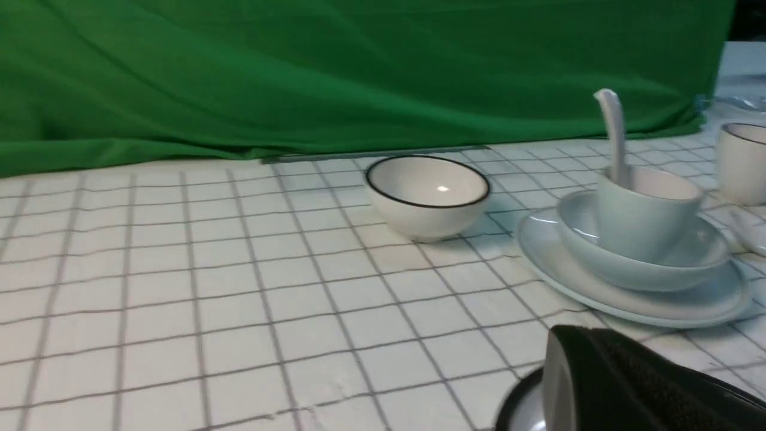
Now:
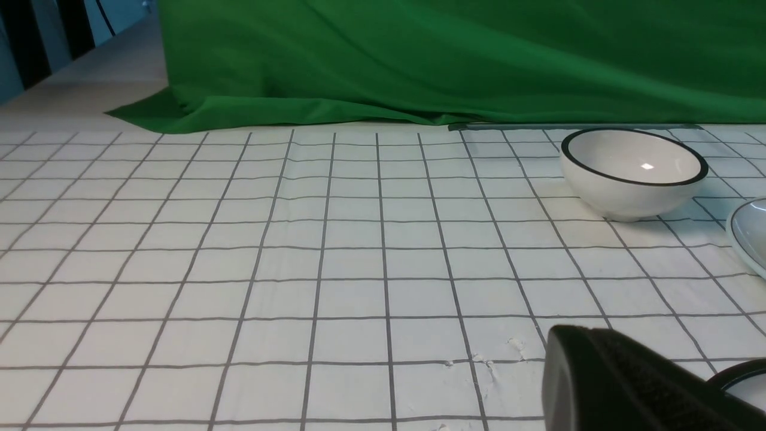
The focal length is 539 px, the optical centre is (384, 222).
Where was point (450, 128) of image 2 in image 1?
[262, 162]
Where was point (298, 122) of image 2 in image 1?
[88, 165]
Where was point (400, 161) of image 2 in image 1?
[211, 201]
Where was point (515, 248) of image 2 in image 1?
[333, 280]
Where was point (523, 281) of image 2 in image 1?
[342, 314]
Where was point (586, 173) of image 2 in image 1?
[388, 201]
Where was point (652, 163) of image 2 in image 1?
[446, 185]
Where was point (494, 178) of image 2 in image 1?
[309, 210]
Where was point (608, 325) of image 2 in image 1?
[422, 347]
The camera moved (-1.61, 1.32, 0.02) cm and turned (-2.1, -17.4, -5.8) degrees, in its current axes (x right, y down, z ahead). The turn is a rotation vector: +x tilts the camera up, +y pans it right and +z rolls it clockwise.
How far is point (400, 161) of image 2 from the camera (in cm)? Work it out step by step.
Match in image 1: (211, 201)
Lens distortion: small
With the camera's turn undone = (211, 201) rotated by (2.1, 17.4, 5.8) degrees = (384, 174)
Parallax in x = 384 - 400 = -16 px
Pixels from centre = 384 - 384 = 0 px
Depth = (focal length * move right - pixels from centre * move ahead) / parallax = (539 * (-1.61) - 0 * 0.02) / (-16) = (-867.79 - 0) / (-16) = -867.79 / (-16) = 54.2 cm
